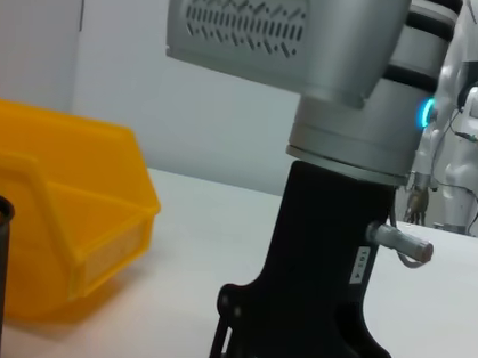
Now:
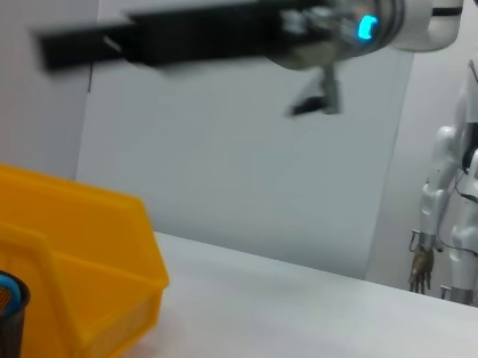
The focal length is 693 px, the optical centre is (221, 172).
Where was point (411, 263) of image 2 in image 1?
[406, 203]
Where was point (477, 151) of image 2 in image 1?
[472, 89]
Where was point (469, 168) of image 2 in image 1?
[464, 106]
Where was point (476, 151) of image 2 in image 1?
[471, 89]
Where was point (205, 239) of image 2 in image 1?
[199, 175]
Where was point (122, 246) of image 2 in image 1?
[114, 175]
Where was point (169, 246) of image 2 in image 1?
[162, 180]
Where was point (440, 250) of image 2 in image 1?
[435, 189]
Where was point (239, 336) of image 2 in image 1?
[229, 261]
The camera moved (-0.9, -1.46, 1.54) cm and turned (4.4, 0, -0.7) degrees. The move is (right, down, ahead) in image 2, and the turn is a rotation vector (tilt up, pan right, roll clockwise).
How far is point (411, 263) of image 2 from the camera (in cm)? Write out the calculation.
In image 1: (406, 203)
Lens distortion: small
Corrected for the turn = (406, 203) rotated by (-4.4, 0, 0.7) degrees = (406, 259)
Shift in x = 406 - 411 = -5 px, too small to triangulate
Depth: about 267.6 cm
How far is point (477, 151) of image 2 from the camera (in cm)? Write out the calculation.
In image 1: (472, 89)
Lens distortion: small
Corrected for the turn = (472, 89) rotated by (-4.4, 0, 0.7) degrees = (471, 146)
Shift in x = 471 - 477 = -6 px, too small to triangulate
Depth: about 196.4 cm
